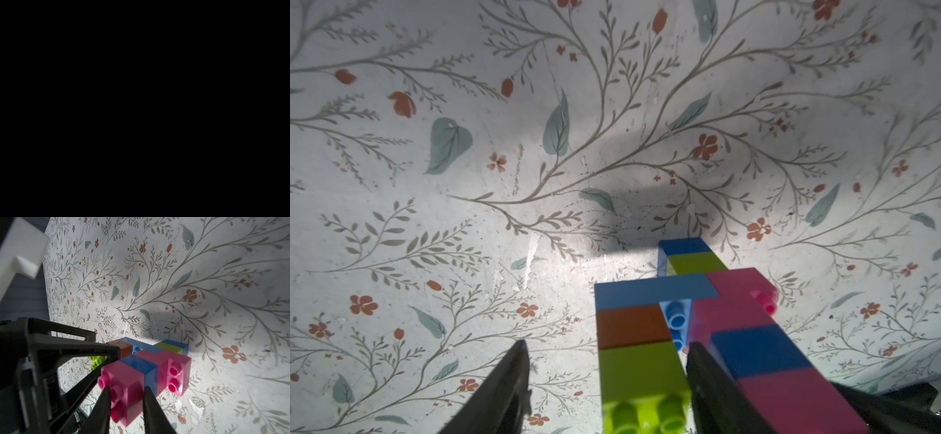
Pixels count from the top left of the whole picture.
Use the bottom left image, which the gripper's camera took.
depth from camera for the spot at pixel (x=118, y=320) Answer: about 24.8 centimetres
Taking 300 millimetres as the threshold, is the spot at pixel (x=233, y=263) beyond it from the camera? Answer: no
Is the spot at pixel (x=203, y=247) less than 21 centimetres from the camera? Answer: yes
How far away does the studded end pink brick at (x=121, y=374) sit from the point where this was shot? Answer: about 9.1 centimetres
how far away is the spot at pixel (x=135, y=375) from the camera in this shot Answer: about 9.2 centimetres
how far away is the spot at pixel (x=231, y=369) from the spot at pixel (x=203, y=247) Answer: about 13.1 centimetres
